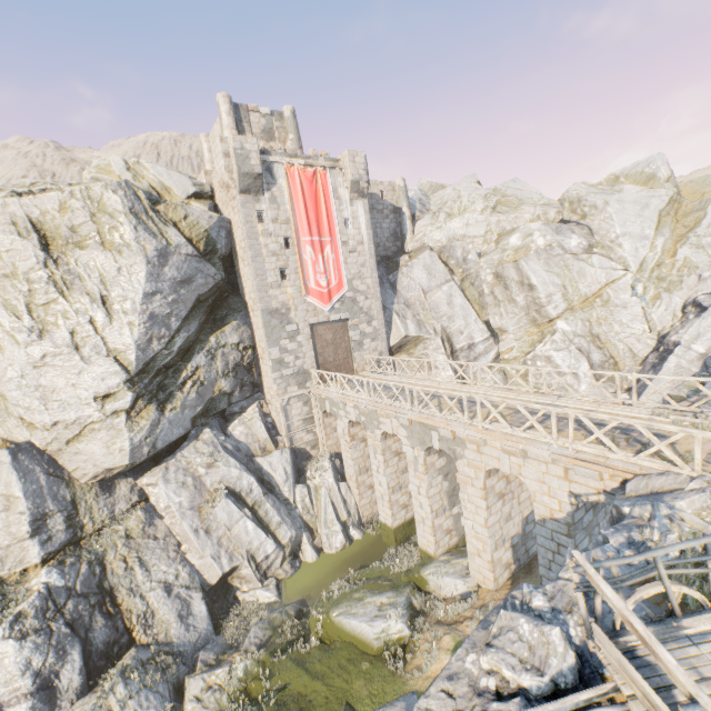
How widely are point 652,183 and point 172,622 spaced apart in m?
40.0

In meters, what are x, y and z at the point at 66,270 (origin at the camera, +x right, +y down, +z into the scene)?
(-13.66, -4.01, 16.78)

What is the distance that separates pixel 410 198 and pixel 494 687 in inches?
1339

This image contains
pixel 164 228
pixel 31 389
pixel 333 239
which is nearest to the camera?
pixel 31 389

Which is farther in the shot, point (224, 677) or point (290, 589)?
point (290, 589)

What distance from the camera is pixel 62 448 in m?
16.5

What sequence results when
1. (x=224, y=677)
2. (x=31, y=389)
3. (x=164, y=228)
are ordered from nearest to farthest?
(x=224, y=677)
(x=31, y=389)
(x=164, y=228)

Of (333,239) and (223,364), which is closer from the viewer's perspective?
(223,364)

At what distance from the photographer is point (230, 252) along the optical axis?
22484mm

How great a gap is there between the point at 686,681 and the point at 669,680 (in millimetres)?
1237

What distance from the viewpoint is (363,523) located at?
21.3 meters

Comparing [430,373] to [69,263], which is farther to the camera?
[430,373]

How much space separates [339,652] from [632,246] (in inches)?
1153

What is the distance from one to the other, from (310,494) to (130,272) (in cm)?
1523

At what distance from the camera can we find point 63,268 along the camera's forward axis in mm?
16781

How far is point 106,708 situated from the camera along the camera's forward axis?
11.9 metres

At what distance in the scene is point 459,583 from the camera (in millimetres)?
14328

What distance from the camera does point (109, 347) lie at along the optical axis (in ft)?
54.2

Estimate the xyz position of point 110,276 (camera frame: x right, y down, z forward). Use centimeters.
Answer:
(-1177, -382, 1708)

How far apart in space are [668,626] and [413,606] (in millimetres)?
12151

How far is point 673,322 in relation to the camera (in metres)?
22.5

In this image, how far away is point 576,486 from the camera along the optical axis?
33.2 ft

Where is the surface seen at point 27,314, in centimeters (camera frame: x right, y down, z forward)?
(-1482, -183, 1605)
